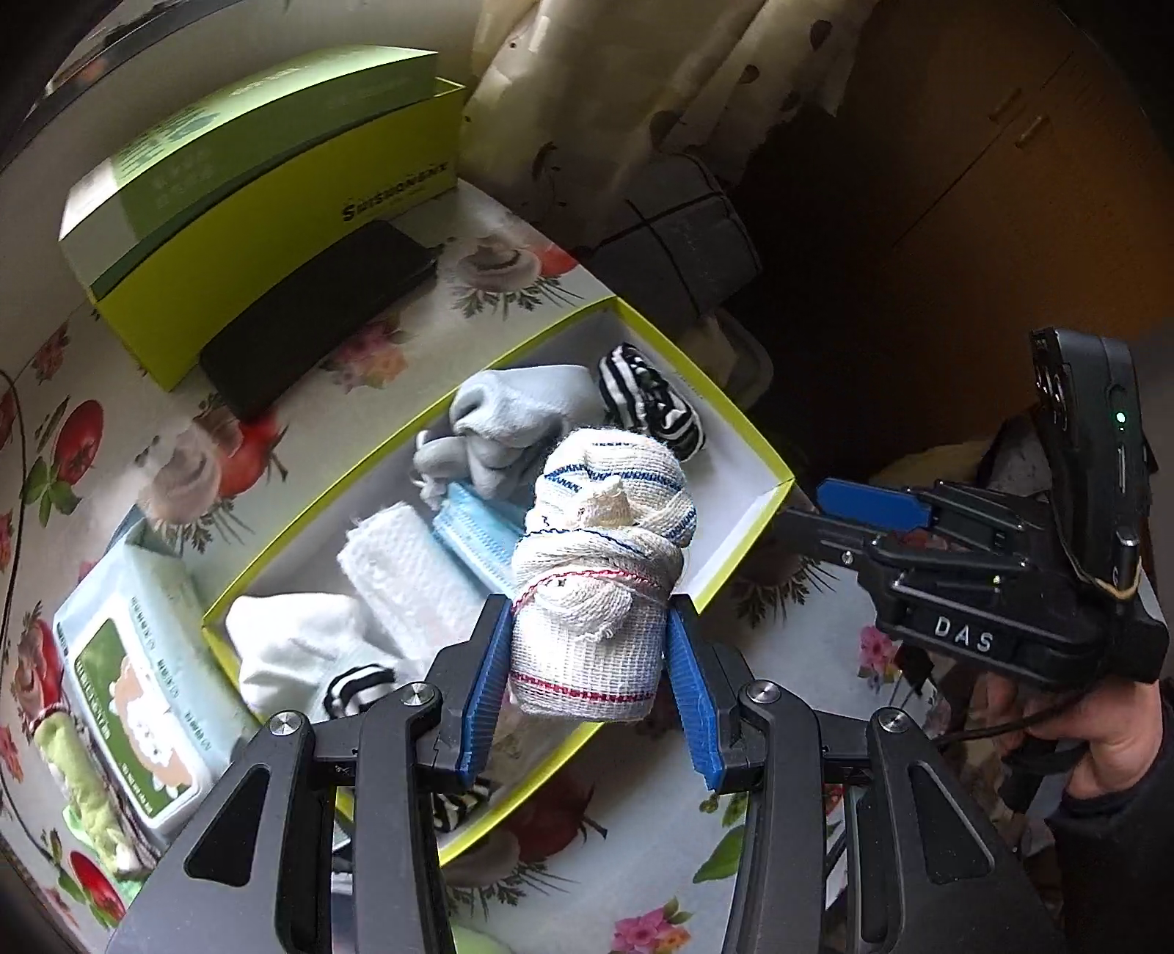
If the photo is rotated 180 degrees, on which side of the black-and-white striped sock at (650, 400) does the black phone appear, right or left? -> Right.
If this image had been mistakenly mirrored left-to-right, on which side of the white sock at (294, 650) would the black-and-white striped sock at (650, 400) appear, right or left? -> Left.
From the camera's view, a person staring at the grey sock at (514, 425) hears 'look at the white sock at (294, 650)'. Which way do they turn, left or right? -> Left.
